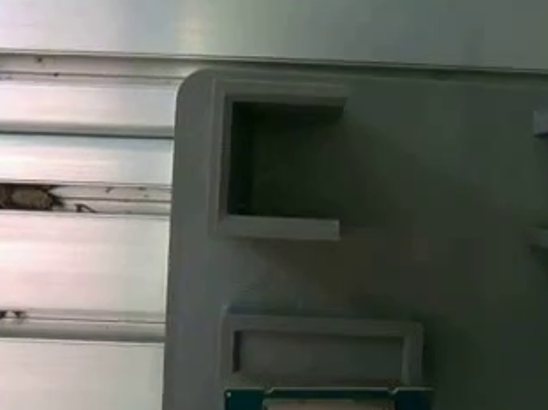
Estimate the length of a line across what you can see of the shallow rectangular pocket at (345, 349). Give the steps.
True span: about 5.8 cm
Edges: (221, 349), (423, 349)
Span in pixels = 423 - 221 = 202 px
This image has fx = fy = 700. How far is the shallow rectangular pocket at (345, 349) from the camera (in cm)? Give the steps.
Distance from the camera = focal length * true span / span in pixels = 700 * 5.8 / 202 = 20.1 cm
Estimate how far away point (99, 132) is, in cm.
21.5
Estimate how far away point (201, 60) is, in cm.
21.3
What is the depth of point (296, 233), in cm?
17.1
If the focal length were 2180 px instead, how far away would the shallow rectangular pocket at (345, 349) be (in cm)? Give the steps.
Distance from the camera = focal length * true span / span in pixels = 2180 * 5.8 / 202 = 62.6 cm
